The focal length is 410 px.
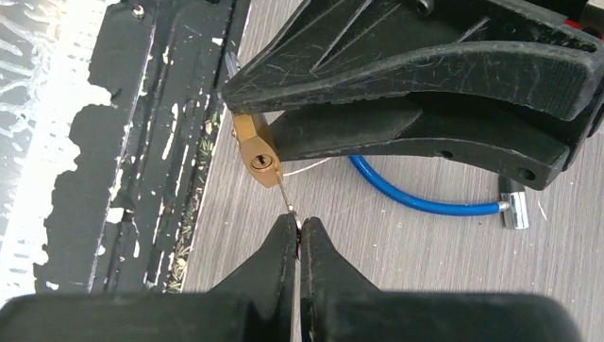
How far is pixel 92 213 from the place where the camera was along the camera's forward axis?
0.333 metres

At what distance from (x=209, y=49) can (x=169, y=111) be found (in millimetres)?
68

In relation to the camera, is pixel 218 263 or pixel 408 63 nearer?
pixel 408 63

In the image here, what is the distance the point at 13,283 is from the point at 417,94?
0.330 meters

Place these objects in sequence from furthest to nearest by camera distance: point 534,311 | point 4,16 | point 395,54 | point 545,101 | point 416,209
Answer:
point 416,209
point 4,16
point 395,54
point 545,101
point 534,311

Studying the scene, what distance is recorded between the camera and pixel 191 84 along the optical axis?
14.37 inches

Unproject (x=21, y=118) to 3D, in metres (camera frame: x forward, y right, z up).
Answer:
(0.323, -0.223, 0.042)

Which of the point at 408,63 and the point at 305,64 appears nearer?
the point at 408,63

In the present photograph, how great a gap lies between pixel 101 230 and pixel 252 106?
0.799 ft

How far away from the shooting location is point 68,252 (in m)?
0.326

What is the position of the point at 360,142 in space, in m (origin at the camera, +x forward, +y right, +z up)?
(0.170, 0.025, 0.012)

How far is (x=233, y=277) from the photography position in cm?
8.9

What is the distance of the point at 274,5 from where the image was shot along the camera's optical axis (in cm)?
39.2

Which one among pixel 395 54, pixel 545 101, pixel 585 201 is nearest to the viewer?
pixel 545 101

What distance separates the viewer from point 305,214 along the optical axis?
1.266 ft

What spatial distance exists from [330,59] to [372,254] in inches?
11.33

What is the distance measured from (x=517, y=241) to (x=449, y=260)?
0.300ft

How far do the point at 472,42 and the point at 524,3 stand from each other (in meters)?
0.029

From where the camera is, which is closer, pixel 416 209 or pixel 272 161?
pixel 272 161

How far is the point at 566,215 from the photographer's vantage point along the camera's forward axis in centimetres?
47.5

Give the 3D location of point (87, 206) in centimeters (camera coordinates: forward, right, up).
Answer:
(33.2, -17.5, -2.9)

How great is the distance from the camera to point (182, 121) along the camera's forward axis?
0.361m

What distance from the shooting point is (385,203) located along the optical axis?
16.13 inches
